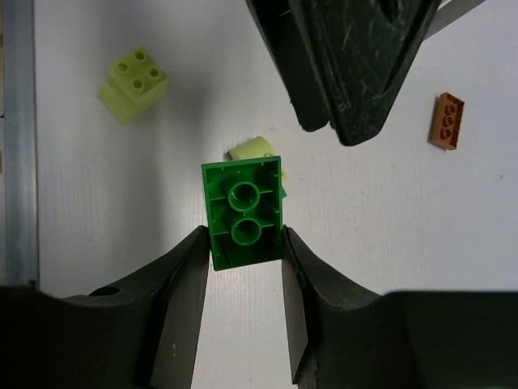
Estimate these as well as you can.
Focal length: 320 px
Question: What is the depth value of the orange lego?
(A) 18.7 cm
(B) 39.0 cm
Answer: (B) 39.0 cm

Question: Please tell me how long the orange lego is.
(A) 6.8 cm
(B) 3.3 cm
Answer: (A) 6.8 cm

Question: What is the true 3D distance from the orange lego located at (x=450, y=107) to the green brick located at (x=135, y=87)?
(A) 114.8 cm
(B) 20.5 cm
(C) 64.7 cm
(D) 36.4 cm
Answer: (D) 36.4 cm

